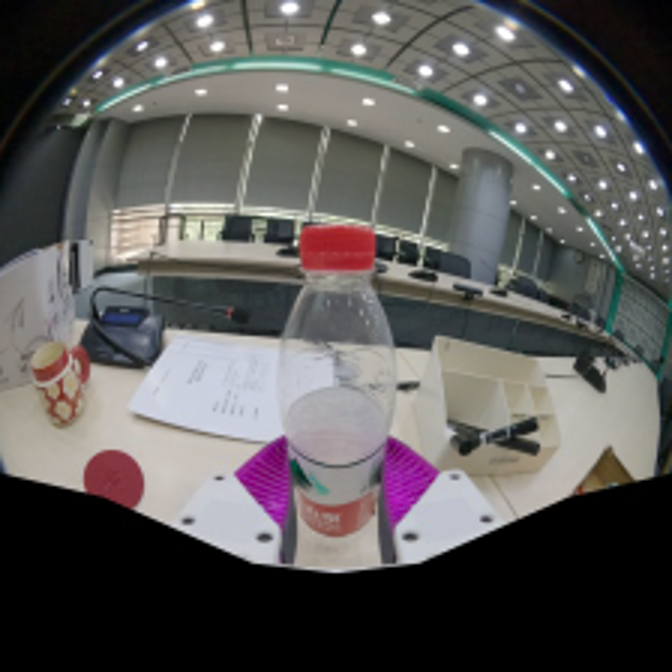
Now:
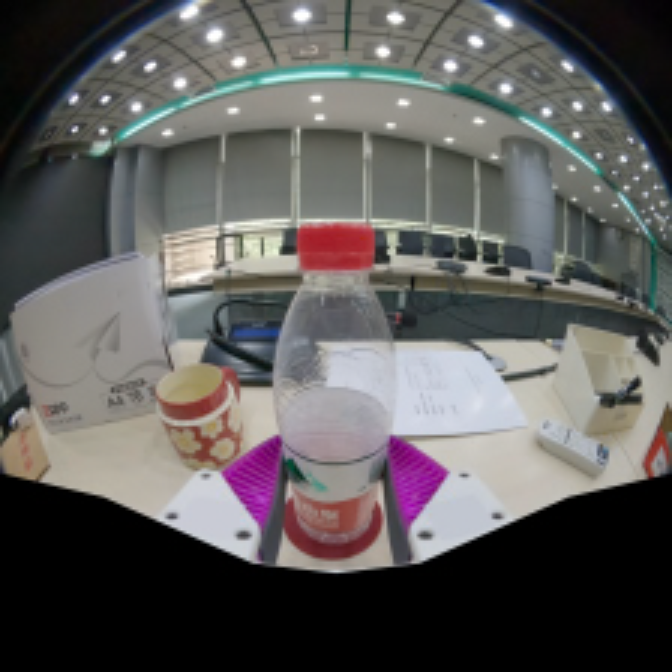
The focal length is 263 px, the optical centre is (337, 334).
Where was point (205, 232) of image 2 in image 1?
[152, 210]
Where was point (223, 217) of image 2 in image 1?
[171, 197]
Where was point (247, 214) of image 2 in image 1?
[193, 196]
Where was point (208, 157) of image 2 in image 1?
[169, 135]
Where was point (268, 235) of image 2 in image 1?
[210, 219]
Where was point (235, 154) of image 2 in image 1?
[194, 135]
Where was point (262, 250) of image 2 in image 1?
[201, 234]
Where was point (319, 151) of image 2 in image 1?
[275, 140]
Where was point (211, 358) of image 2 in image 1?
[88, 338]
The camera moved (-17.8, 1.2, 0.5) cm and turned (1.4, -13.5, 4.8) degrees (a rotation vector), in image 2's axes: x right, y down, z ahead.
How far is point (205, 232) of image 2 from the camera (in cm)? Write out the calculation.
Match in image 1: (152, 210)
Lens distortion: too large to triangulate
Depth ≈ 406.4 cm
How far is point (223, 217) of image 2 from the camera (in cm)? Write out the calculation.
Match in image 1: (171, 197)
Lens distortion: too large to triangulate
Depth ≈ 406.6 cm
